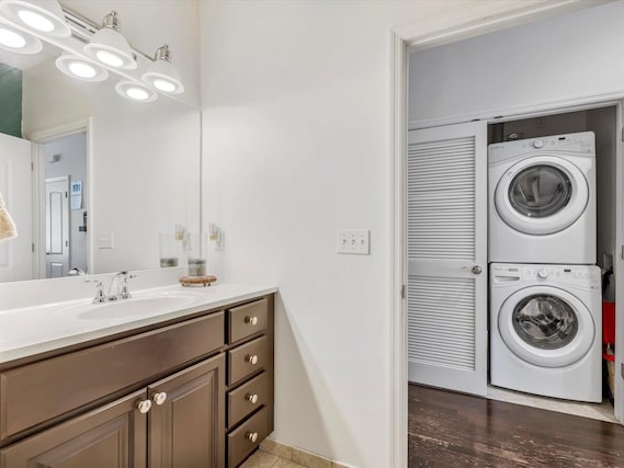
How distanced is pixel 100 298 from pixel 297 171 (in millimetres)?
1033

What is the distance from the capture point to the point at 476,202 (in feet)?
7.68

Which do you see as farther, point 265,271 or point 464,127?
point 464,127

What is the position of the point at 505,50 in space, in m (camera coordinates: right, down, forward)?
(1.40, -1.33, 2.38)

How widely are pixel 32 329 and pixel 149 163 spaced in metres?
1.06

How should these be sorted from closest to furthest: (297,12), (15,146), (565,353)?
1. (15,146)
2. (297,12)
3. (565,353)

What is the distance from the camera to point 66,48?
4.75 ft

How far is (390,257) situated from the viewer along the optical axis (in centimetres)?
144

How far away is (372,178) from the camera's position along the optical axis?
4.93 feet

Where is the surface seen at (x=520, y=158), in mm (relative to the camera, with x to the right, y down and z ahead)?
(1517, -550, 2381)

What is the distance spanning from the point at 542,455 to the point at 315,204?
1.76m

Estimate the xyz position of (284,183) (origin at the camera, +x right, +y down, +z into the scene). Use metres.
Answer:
(-0.14, -0.26, 1.72)

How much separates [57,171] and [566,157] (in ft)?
9.78

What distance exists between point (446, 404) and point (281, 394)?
123cm

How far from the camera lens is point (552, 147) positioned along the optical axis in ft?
7.57

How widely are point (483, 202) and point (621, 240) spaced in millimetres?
799

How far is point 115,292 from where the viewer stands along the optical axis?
162 centimetres

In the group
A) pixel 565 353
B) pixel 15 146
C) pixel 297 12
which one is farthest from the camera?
pixel 565 353

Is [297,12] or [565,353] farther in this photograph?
[565,353]

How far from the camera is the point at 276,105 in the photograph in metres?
1.75

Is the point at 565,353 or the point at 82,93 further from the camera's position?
the point at 565,353

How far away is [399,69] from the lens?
1427 mm

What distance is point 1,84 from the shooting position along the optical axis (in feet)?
4.33
